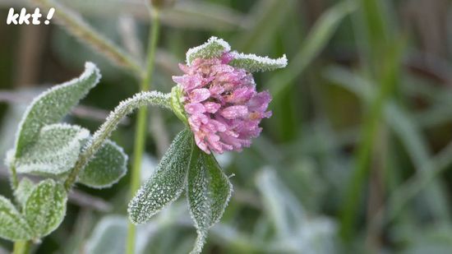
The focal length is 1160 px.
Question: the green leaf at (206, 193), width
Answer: 1.0 centimeters

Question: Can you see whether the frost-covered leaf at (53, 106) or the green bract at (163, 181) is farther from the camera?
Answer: the frost-covered leaf

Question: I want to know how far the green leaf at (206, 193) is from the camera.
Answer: 27.2 centimeters

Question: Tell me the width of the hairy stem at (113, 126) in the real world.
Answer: 0.3 centimeters

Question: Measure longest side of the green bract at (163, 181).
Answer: 2.4 centimeters

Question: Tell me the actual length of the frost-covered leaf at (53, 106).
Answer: 3.1 centimeters

